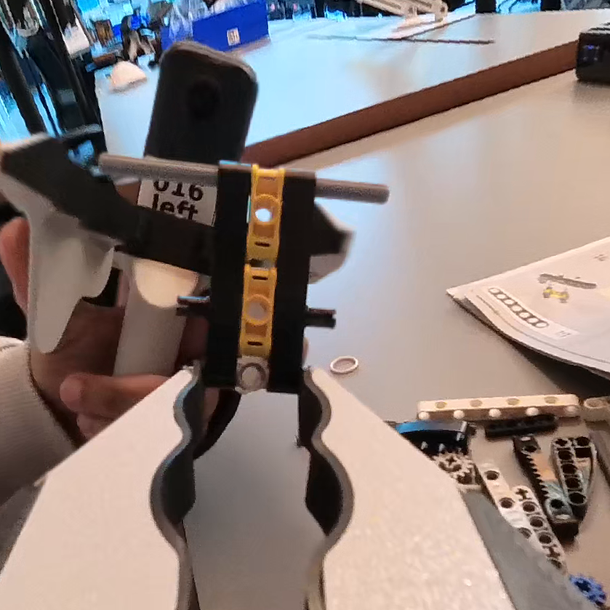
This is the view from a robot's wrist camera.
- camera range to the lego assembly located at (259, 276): 5.7 in
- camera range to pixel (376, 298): 16.4 in
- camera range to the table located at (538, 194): 20.2 in
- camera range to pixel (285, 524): 9.6 in
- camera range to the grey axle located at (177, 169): 5.8 in
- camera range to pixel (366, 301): 16.2 in
